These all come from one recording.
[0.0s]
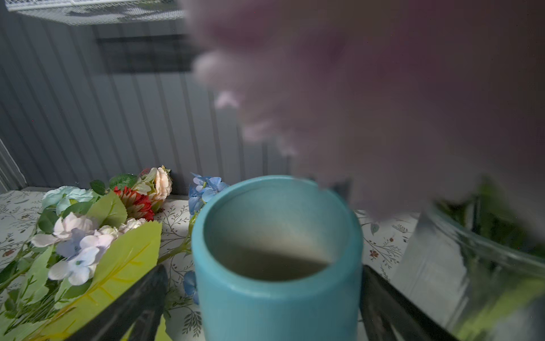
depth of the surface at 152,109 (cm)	43.9
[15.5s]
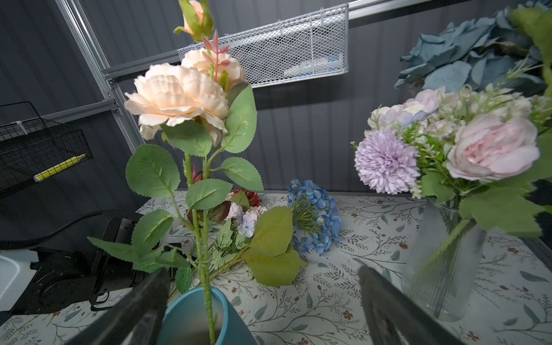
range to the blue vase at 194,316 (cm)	20.5
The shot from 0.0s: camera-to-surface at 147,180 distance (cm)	42.3
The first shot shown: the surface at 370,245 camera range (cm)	33.4
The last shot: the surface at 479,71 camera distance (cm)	21.5
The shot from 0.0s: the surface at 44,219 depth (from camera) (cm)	33.3
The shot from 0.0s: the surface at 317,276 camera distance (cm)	6.2
